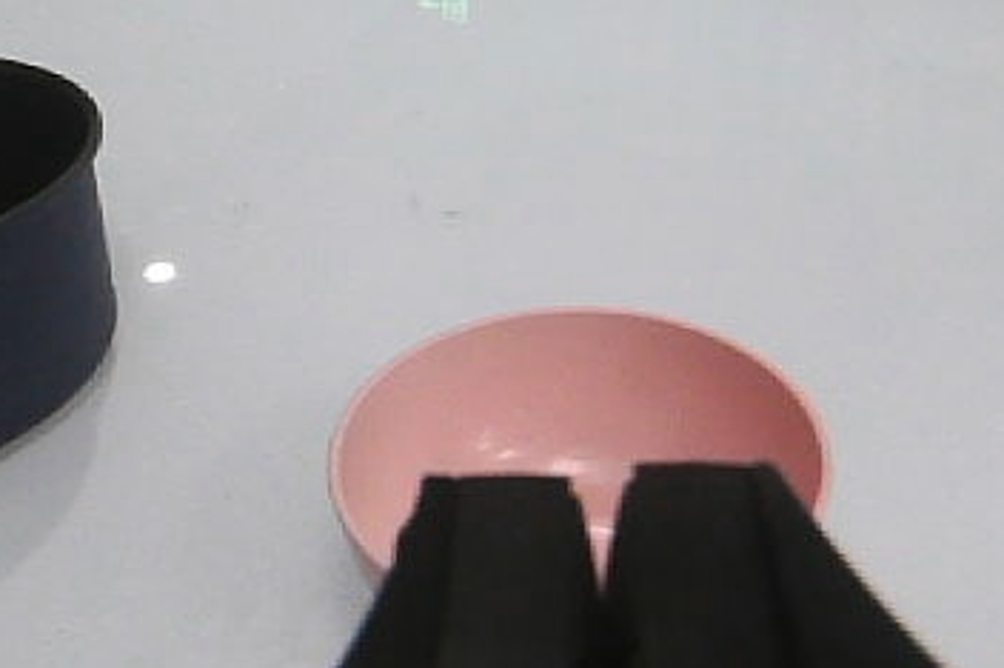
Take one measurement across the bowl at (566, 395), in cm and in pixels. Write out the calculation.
True span ≈ 13.5 cm
Opposite edges: (332, 449), (817, 424)
Span in the image = √((817 − 332)² + (449 − 424)²) = 486 px
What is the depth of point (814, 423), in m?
0.391
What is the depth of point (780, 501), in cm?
11.4
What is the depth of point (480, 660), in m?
0.094
